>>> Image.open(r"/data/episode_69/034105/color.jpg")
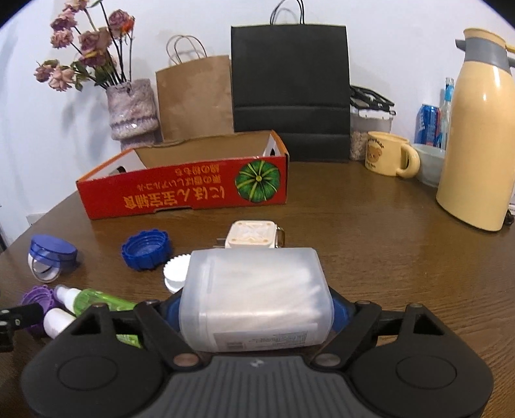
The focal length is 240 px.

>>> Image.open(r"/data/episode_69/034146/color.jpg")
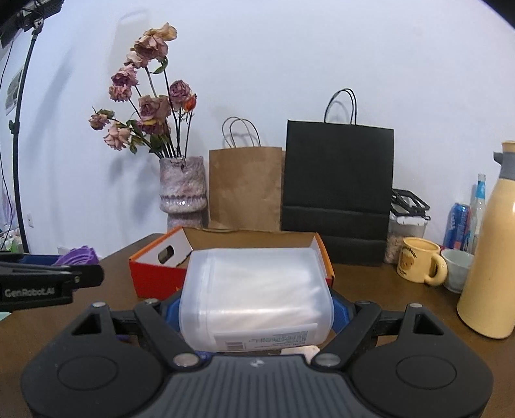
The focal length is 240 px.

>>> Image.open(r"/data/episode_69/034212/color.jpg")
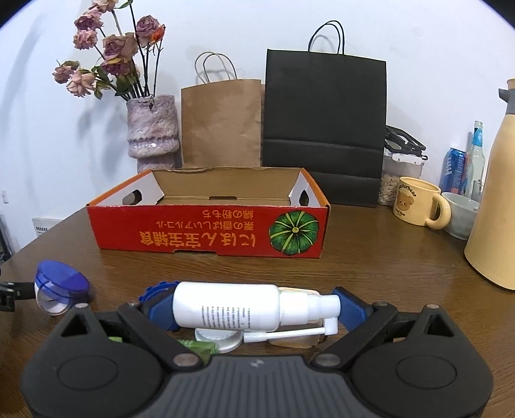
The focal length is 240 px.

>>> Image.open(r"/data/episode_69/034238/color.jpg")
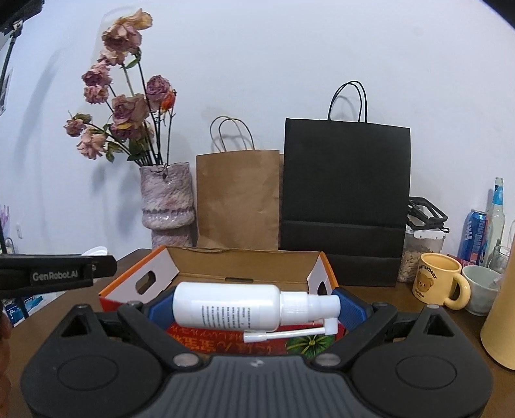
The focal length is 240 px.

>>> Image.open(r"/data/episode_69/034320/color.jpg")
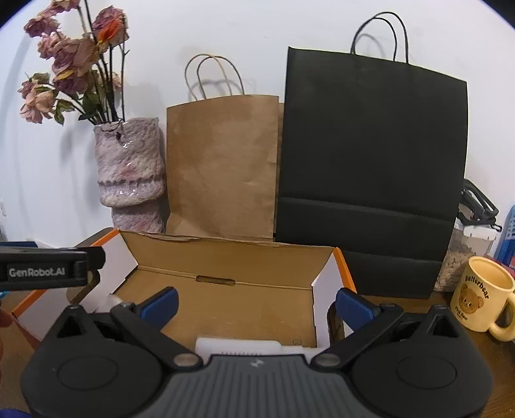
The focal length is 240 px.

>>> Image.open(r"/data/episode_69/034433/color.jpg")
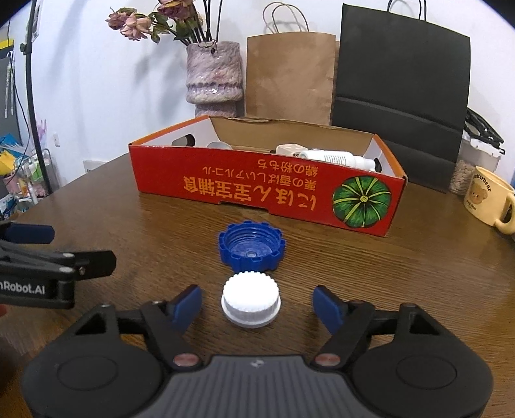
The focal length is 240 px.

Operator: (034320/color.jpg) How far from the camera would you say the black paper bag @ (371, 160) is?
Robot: 27cm
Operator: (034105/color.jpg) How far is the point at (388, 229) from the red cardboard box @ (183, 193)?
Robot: 27cm
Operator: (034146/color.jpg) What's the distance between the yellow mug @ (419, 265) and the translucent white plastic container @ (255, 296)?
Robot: 46cm
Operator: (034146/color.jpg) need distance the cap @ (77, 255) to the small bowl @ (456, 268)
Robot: 60cm
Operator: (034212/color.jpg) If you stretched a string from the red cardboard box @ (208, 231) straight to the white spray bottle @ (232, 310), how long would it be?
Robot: 18cm
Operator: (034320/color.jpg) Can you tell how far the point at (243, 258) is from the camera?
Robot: 32cm
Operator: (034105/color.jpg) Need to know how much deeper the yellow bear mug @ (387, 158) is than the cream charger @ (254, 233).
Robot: 22cm
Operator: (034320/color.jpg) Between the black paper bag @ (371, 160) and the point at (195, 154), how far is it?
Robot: 26cm
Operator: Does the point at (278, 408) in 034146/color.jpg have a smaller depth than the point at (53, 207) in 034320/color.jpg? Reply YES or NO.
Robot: YES
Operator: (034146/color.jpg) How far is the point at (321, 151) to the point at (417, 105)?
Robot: 35cm
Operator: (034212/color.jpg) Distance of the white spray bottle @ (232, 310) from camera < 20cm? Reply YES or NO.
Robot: YES
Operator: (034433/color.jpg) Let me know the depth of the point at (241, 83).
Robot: 52cm
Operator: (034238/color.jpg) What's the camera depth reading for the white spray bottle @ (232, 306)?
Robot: 11cm
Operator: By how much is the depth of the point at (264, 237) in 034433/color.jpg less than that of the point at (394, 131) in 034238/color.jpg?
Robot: 19cm
